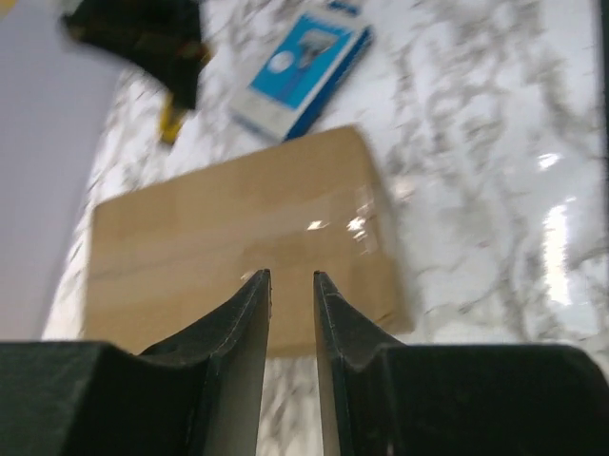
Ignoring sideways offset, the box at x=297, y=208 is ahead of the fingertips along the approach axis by 100 millimetres.
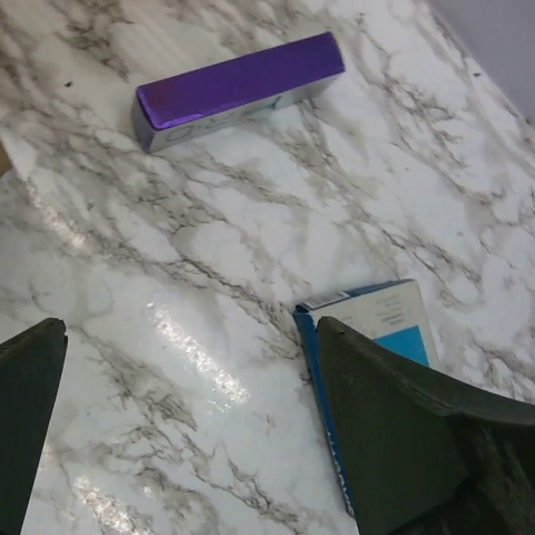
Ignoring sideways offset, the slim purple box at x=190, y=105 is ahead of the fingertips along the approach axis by 241 millimetres.
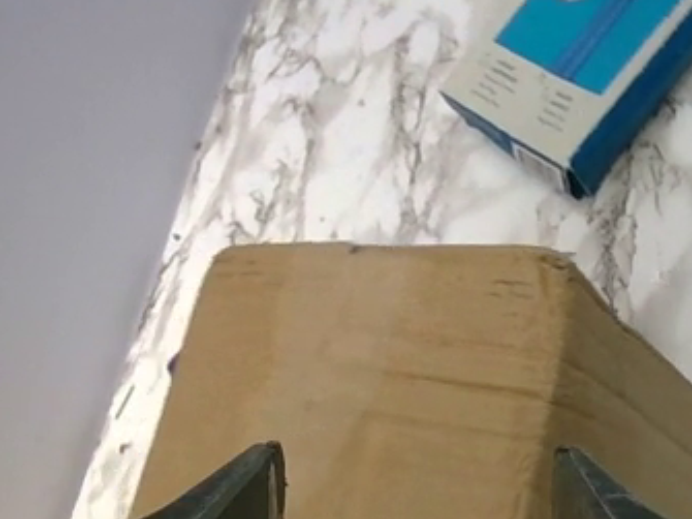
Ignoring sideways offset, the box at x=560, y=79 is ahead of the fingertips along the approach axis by 314 millimetres.
